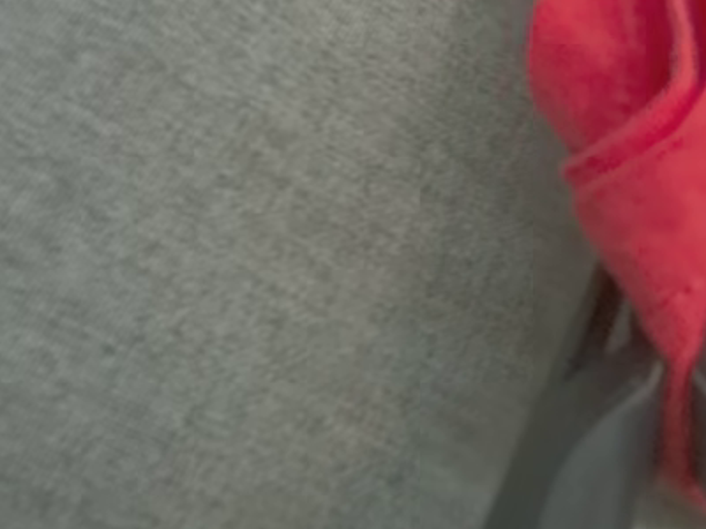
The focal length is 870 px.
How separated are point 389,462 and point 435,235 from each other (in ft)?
0.09

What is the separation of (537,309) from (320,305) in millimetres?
27

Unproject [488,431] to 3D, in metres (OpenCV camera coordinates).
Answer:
(0.016, 0.021, 0.109)

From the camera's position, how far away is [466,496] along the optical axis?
4.21 inches

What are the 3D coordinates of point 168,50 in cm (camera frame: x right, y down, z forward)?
(-2.1, -2.5, 11.1)

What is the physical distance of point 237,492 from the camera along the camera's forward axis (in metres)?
0.10

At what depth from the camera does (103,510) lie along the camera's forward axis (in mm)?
101

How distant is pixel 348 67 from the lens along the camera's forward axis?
0.376 feet

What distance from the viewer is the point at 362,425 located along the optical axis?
0.351 ft

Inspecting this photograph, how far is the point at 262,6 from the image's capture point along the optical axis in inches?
4.49

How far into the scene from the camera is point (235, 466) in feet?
0.34

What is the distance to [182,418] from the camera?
4.09 inches

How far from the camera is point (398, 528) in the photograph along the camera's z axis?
0.347 ft

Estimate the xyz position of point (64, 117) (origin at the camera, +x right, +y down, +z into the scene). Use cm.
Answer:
(-3.0, -1.6, 10.7)
